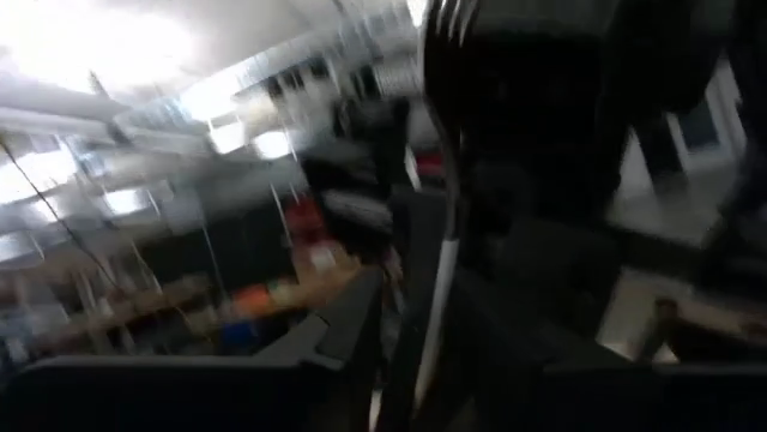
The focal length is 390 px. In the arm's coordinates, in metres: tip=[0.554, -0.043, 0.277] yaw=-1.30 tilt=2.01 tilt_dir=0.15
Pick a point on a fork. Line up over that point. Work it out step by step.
Fork: pixel (442, 270)
Going straight down, the gripper lands at: (427, 308)
Error right in the image ≈ 0.006 m
Error up in the image ≈ 0.000 m
Image right, in the arm's axes = (cos(yaw), sin(yaw)) = (cos(-1.30), sin(-1.30)) = (0.267, -0.964)
Image up, in the arm's axes = (-sin(yaw), cos(yaw)) = (0.964, 0.267)
Move = error right · image right + error up · image up = 0.006 · (0.267, -0.964) + 0.000 · (0.964, 0.267) = (0.002, -0.006) m
New position = tip + move = (0.554, -0.043) + (0.002, -0.006) = (0.556, -0.049) m
Distance to move = √(0.002² + (-0.006)²) = 0.006 m
Lined up before moving (within 0.02 m)? 0.006 < 0.02, so yes
